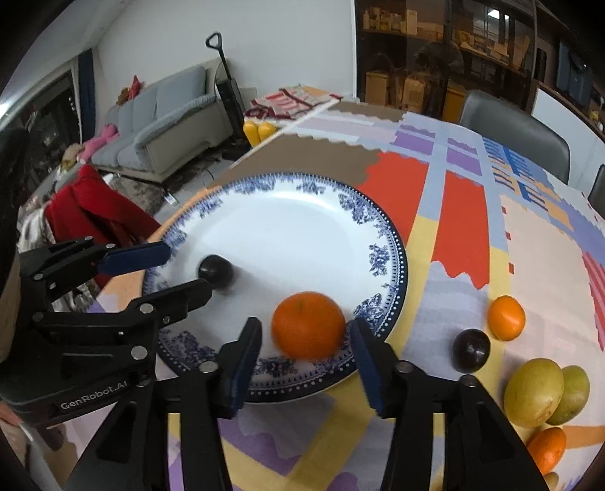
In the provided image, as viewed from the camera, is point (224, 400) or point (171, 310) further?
point (171, 310)

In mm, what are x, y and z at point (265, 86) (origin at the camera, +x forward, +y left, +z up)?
(1396, 313, 1325)

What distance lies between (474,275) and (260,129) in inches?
43.88

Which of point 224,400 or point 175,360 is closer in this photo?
point 224,400

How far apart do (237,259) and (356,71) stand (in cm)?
116.0

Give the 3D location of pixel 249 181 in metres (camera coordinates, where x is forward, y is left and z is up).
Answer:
(0.244, 0.063, 0.088)

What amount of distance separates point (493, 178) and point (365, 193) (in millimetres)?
232

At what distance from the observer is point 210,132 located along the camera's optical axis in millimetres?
1616

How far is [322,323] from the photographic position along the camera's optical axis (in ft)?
0.399

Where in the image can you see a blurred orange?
[308,329]

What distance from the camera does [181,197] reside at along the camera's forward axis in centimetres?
153.2

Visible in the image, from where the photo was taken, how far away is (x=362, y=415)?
4.55 inches

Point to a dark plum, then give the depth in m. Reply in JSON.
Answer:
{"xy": [215, 269], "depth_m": 0.158}

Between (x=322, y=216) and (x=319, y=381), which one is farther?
(x=322, y=216)

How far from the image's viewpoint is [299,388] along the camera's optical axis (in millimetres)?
115

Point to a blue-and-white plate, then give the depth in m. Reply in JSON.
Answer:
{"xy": [303, 211], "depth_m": 0.218}

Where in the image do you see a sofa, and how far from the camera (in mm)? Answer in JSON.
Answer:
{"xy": [170, 113], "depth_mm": 1212}

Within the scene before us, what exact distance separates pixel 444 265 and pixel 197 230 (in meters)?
0.230

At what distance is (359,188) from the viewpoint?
0.242m

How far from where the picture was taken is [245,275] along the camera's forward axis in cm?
18.0

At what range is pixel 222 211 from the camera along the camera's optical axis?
0.737ft
